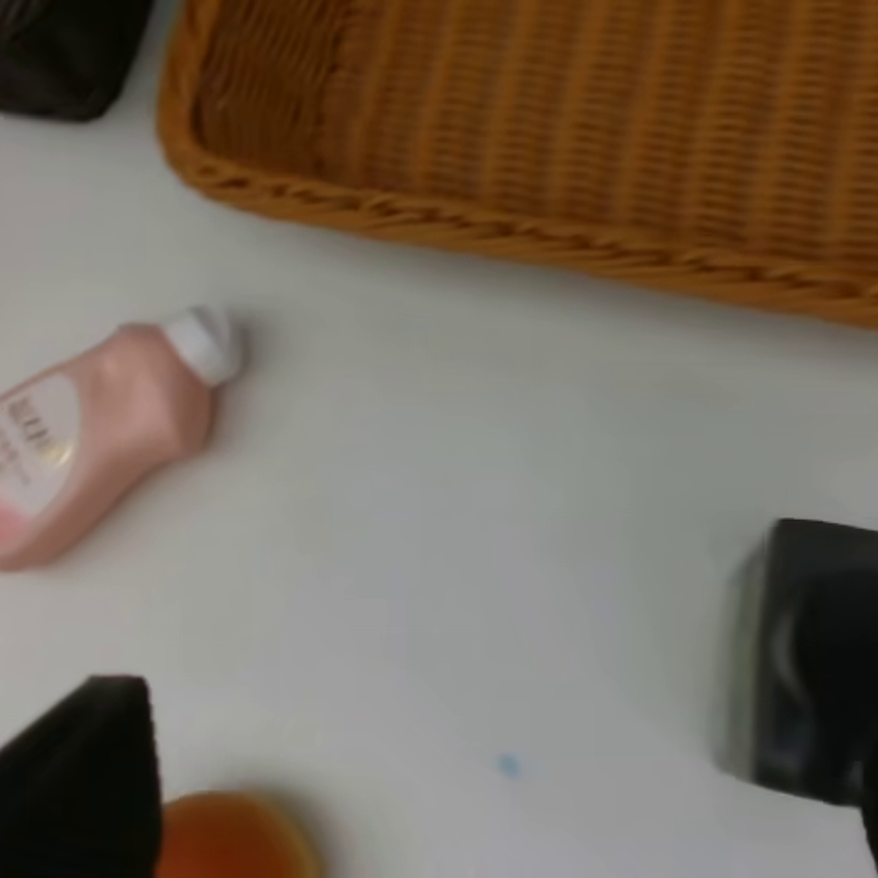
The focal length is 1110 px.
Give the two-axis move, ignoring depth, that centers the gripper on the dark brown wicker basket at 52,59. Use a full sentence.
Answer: To line the gripper up with the dark brown wicker basket at 52,59, it should move 13.9 cm to the left and 4.6 cm up.
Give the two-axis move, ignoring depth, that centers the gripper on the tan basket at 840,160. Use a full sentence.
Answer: To line the gripper up with the tan basket at 840,160, it should move 14.4 cm to the right and 0.9 cm up.
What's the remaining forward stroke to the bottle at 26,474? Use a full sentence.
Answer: To be level with the bottle at 26,474, the gripper must still advance 25.0 cm.
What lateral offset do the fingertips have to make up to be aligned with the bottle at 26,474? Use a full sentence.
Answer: With respect to the gripper tips, the lateral displacement of the bottle at 26,474 is 14.7 cm to the left.
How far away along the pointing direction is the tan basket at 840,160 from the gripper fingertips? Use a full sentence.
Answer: The remaining forward travel before the fingers are even with the tan basket at 840,160 is 32.6 cm.
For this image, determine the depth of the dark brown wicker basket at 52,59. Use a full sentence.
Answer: In camera coordinates, the dark brown wicker basket at 52,59 has a depth of 38.7 cm.
